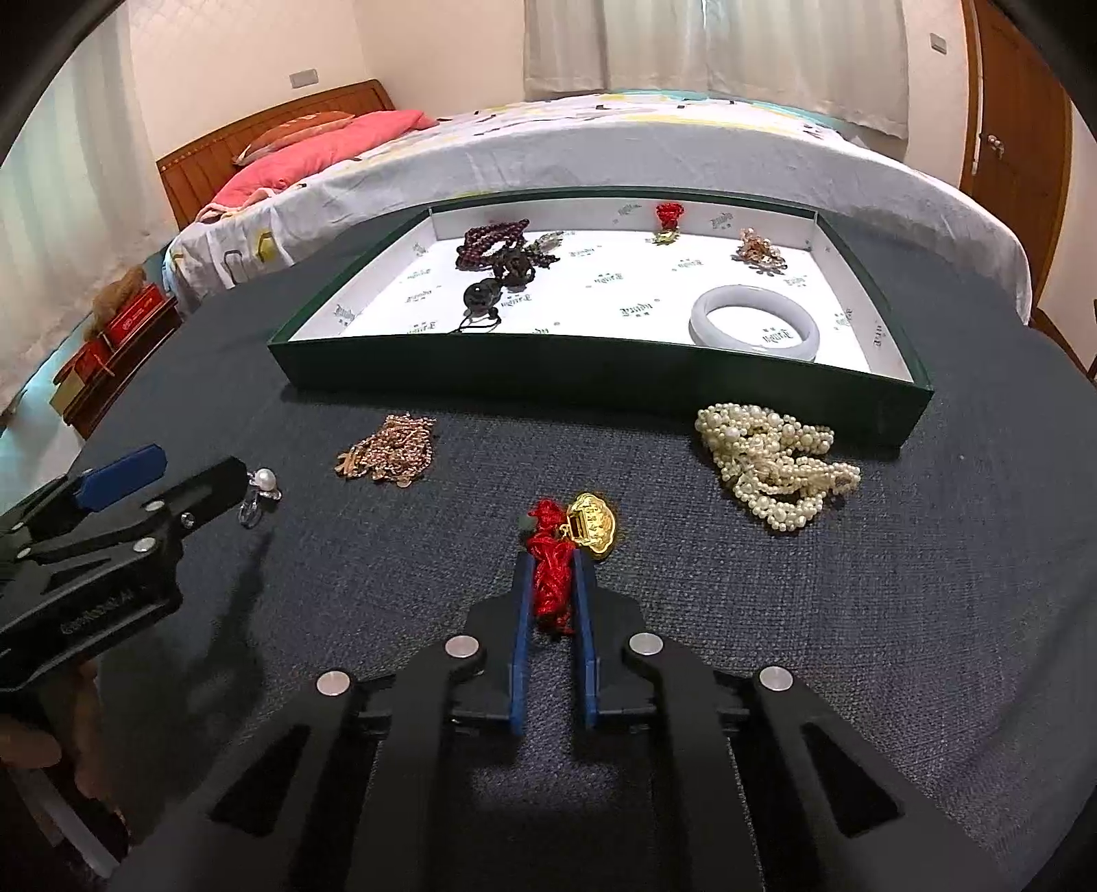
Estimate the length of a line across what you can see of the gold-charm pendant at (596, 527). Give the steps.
Physical size ≈ 1.7 cm
Edges: (568, 507), (613, 539)
Apparent size = sqrt((613 - 568)^2 + (539 - 507)^2) = 55 px
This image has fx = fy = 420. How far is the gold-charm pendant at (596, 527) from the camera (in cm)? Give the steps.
Depth = focal length * physical size / apparent size = 420 * 1.7 / 55 = 13.0 cm
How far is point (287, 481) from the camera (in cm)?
17.1
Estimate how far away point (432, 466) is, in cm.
16.4
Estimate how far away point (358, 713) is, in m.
0.061
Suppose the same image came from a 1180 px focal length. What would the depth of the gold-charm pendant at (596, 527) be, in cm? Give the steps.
Depth = focal length * physical size / apparent size = 1180 * 1.7 / 55 = 36.5 cm
